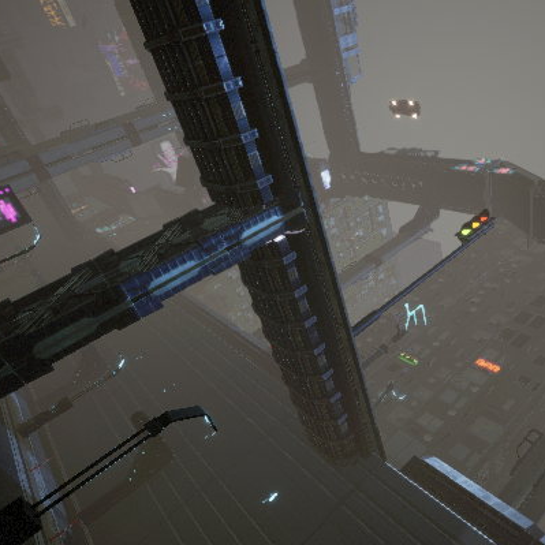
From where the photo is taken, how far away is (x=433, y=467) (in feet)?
61.4

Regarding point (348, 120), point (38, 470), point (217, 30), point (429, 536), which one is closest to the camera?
point (217, 30)

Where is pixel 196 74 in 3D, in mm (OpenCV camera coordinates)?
(-1878, -5113, 12261)

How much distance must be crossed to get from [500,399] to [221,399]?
22.6m

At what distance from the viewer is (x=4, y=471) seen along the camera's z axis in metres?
17.2

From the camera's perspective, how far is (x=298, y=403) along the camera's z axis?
19.3m

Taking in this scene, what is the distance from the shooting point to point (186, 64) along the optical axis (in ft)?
40.2

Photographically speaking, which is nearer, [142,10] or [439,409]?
[142,10]

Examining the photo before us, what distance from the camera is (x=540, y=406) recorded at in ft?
106

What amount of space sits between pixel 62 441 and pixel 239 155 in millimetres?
24076

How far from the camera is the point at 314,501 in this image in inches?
741

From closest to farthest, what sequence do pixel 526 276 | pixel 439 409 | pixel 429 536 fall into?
pixel 429 536, pixel 439 409, pixel 526 276

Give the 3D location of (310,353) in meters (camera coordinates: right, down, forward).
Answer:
(1.51, 3.08, 16.27)

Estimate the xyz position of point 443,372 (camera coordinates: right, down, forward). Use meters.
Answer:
(15.67, 9.16, 37.56)

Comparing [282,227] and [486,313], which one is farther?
[486,313]

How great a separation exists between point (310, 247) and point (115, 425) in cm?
1998

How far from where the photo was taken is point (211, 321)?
120 ft

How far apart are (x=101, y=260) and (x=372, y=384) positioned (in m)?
28.9

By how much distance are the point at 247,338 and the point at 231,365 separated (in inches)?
142

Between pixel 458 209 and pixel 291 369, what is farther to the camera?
pixel 458 209

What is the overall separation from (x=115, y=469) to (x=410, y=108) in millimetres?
47267

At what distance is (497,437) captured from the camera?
29.7 metres

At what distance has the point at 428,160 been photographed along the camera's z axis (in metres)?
46.8
